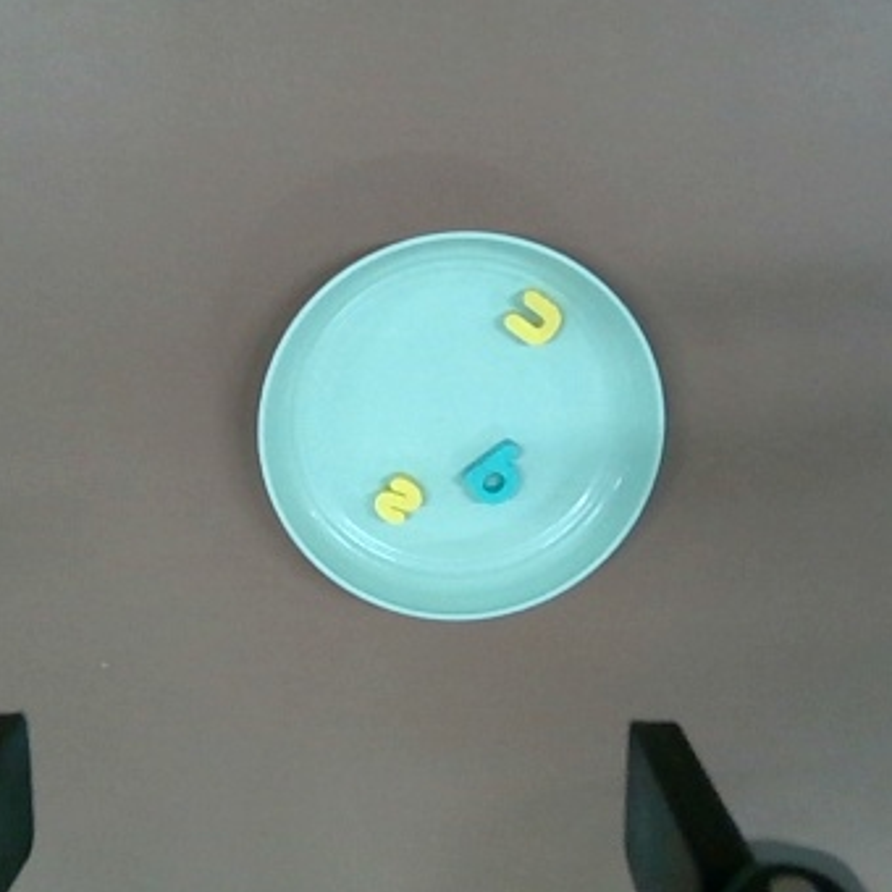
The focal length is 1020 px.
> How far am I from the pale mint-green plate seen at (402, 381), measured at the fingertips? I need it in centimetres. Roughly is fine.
~35 cm
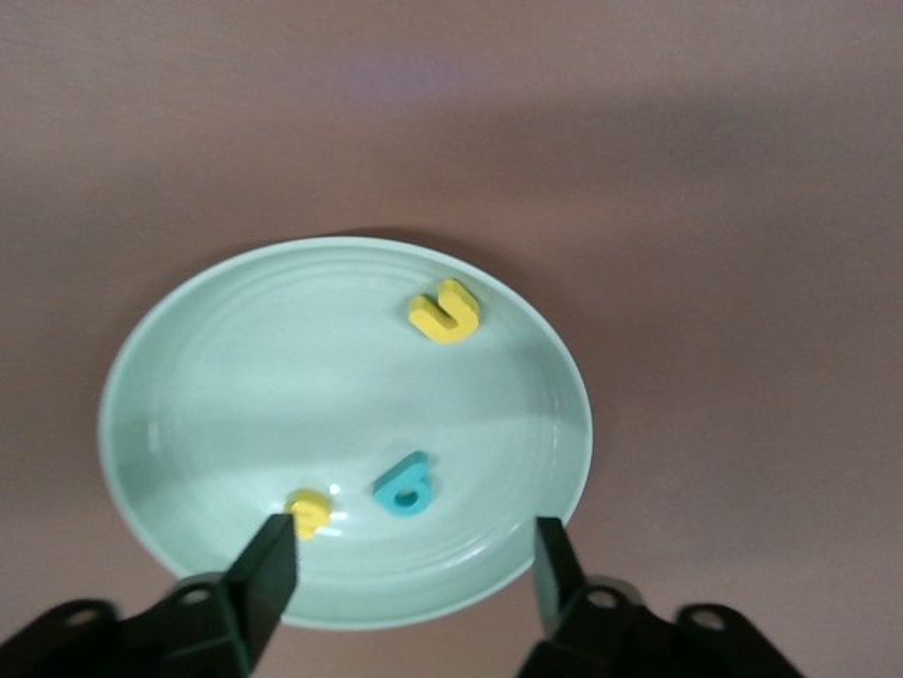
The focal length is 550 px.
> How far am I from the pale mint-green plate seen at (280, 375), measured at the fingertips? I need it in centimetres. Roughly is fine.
~10 cm
